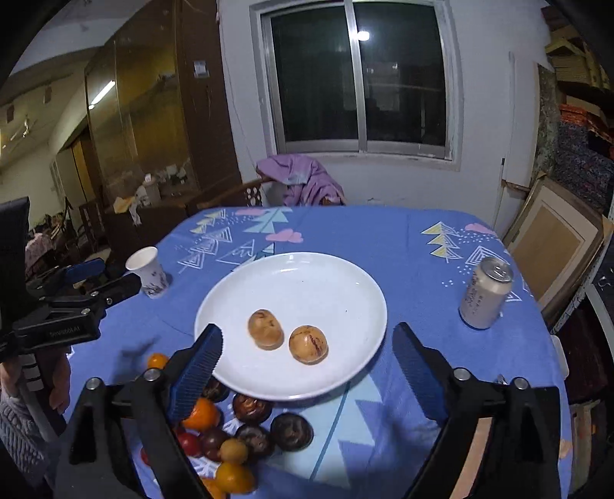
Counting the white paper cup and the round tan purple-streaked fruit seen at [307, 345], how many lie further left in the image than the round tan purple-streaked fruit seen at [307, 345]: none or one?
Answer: One
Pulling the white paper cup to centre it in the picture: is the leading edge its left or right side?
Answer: Right
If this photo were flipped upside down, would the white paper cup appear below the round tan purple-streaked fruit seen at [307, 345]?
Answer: Yes
